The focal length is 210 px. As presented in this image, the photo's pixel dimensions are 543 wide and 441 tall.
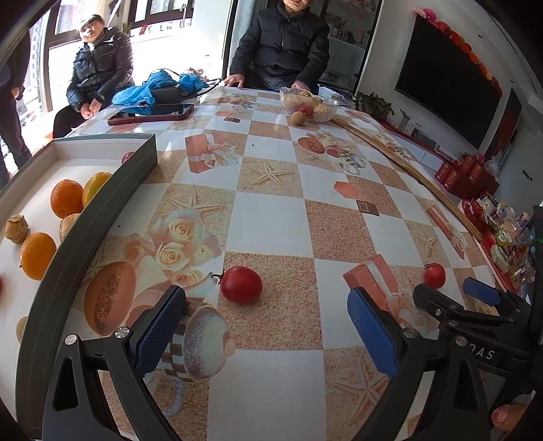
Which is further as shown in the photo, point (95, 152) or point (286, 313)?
point (95, 152)

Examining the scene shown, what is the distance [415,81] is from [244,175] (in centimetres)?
245.9

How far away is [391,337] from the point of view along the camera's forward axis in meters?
0.06

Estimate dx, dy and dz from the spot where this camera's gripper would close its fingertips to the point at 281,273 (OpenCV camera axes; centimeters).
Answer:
(1.0, -0.7, 0.6)

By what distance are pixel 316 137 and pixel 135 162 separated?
267 mm

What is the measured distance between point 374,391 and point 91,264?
210 mm

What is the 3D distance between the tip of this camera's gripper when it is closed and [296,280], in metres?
0.02

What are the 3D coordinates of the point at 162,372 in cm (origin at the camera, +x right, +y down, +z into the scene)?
(-5.5, 7.5, 8.2)

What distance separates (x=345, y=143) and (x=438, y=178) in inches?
103.53

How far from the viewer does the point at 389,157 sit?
0.32 meters

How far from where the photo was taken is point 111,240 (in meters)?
0.13

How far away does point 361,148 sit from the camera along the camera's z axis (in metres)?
0.32

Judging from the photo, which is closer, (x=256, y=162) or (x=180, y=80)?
(x=256, y=162)

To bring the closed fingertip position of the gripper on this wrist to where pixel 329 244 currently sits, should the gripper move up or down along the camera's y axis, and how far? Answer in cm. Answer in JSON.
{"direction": "up", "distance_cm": 2.5}

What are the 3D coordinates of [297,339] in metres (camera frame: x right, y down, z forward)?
(0.018, 0.062, 0.109)

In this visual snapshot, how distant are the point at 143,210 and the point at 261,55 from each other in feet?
4.03

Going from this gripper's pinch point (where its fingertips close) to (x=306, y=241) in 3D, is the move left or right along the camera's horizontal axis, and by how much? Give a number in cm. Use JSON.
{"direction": "right", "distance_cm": 3.1}

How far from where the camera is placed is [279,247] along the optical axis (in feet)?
0.50

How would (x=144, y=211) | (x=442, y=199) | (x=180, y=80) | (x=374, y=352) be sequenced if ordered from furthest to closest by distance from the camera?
(x=180, y=80) → (x=442, y=199) → (x=144, y=211) → (x=374, y=352)

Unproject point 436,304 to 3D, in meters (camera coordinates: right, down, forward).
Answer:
(0.123, 0.053, 0.107)

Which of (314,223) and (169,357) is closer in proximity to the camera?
(169,357)

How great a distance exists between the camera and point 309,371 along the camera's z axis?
0.316 ft

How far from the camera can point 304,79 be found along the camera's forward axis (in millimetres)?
877

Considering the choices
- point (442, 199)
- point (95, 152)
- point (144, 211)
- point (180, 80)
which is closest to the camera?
point (144, 211)

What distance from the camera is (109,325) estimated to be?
0.09 meters

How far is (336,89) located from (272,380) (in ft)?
6.16

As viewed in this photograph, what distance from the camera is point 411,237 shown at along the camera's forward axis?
0.19 m
